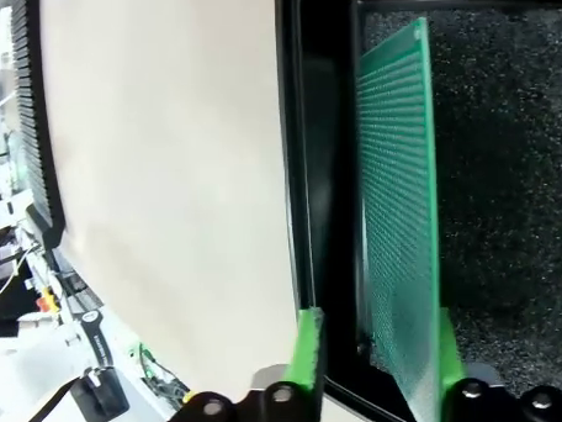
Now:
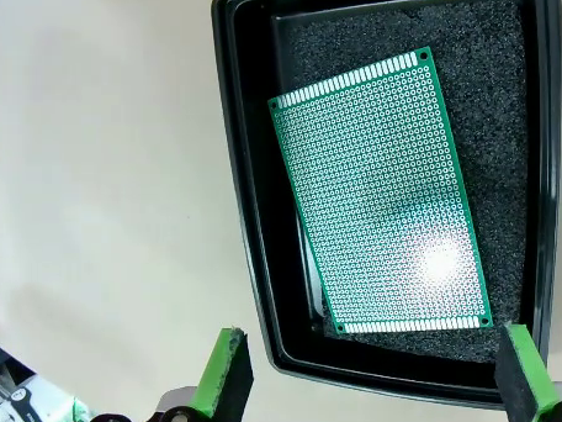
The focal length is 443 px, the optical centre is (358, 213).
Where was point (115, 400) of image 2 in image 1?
[171, 350]
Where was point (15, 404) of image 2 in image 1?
[85, 324]
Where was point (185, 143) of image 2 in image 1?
[254, 124]
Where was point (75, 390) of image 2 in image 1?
[138, 332]
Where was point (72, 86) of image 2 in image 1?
[152, 43]
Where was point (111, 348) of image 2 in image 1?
[172, 304]
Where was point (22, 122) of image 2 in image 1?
[107, 70]
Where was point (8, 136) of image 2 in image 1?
[94, 80]
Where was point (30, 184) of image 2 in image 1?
[111, 131]
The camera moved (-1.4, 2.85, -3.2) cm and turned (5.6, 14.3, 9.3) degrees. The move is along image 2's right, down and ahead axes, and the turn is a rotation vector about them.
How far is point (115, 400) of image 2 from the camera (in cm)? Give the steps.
Same point in image 1: (171, 350)
Lens distortion: too large to triangulate
Depth by eye ≈ 38.1 cm
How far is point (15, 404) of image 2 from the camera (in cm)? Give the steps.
Same point in image 1: (85, 324)
Lens distortion: too large to triangulate
Depth by eye ≈ 62.1 cm
